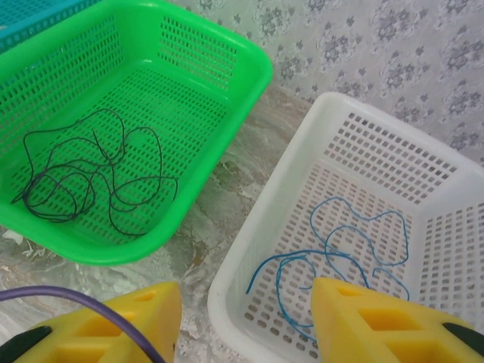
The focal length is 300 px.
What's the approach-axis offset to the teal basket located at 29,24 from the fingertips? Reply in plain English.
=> 13in more.
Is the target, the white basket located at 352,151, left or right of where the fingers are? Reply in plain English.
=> Right, as far as I can tell.
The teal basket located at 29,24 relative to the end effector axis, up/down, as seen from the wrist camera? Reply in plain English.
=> 4in up in the tool frame.
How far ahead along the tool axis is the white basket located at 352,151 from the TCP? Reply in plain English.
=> Around 14in forward.
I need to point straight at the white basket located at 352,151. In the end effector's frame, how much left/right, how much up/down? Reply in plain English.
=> It's 6in to the right and 3in down in the gripper's frame.
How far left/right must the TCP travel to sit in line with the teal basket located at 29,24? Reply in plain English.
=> Approximately 10in to the left.
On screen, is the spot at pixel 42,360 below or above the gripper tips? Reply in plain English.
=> The spot at pixel 42,360 appears below the gripper tips in the shot.
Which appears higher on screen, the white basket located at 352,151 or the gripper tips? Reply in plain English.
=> The white basket located at 352,151 is higher in the photo.
